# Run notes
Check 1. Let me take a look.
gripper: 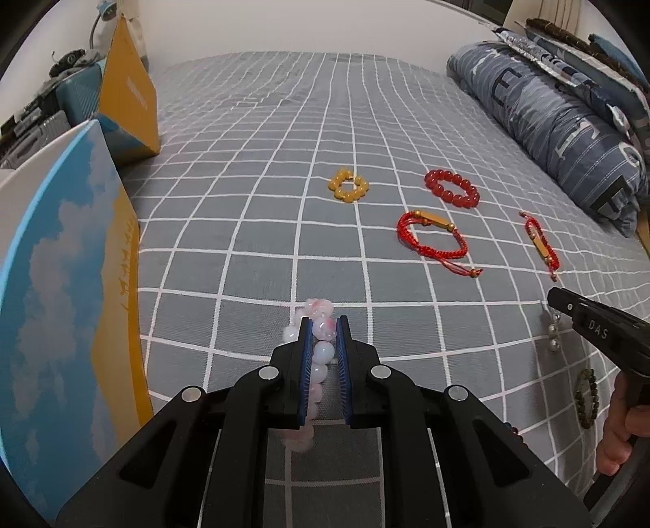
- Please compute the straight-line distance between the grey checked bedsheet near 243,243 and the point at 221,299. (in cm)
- 5.0 centimetres.
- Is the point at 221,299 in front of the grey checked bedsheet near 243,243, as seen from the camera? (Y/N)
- Y.
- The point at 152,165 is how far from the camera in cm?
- 26.1 centimetres.
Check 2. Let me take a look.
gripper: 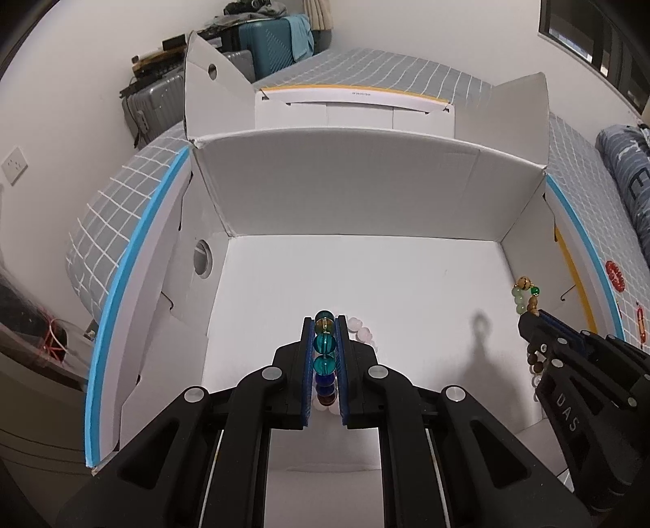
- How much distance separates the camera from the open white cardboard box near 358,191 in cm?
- 20.8 centimetres.
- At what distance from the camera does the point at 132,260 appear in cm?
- 10.6 centimetres.
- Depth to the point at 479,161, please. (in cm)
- 16.9 centimetres.
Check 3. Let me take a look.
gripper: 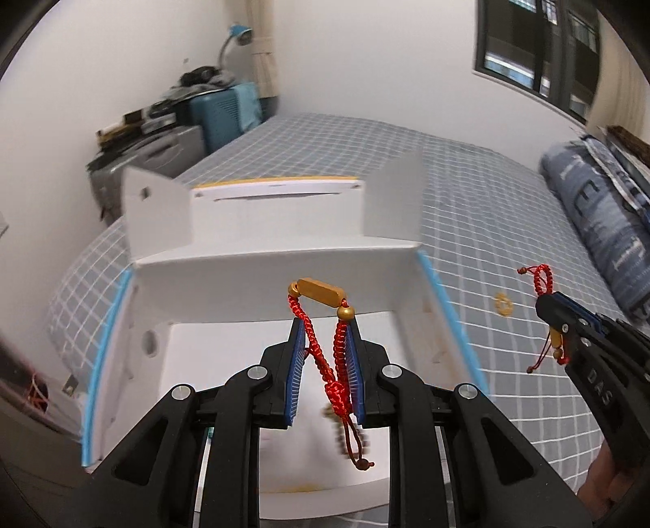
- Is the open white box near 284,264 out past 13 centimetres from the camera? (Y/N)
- Y.
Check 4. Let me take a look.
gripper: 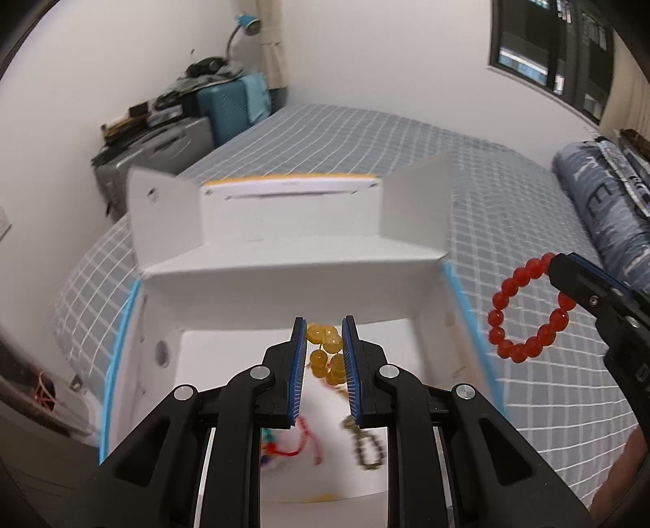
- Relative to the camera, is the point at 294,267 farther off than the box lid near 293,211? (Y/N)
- N.
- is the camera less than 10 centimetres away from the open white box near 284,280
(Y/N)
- N.
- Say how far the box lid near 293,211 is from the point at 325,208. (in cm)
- 5.8 centimetres.
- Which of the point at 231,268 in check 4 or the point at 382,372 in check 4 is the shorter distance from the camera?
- The point at 382,372 in check 4.
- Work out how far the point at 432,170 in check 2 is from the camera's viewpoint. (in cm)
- 18.4 centimetres.
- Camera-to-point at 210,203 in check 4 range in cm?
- 41.8 centimetres.
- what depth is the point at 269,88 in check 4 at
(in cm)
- 94.3 centimetres.
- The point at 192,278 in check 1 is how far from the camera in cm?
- 16.2 centimetres.
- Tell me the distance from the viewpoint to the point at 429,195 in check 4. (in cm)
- 27.8 centimetres.
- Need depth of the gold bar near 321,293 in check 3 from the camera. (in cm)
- 12.0 centimetres.
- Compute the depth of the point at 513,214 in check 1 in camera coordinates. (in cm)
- 25.2 centimetres.
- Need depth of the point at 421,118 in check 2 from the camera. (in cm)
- 34.1 centimetres.
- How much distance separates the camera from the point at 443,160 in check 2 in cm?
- 17.4 centimetres.
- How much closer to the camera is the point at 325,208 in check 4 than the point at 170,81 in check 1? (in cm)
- 16.2 centimetres.
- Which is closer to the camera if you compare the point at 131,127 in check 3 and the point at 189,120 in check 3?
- The point at 131,127 in check 3.
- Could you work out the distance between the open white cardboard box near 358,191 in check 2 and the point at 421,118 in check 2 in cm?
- 26.2 centimetres.
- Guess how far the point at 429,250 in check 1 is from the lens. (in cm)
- 18.7 centimetres.
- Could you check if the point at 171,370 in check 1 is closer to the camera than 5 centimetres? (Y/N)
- N.
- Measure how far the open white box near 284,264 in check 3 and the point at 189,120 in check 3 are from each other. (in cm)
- 95.6 centimetres.
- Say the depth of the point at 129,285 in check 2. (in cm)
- 10.2 centimetres.
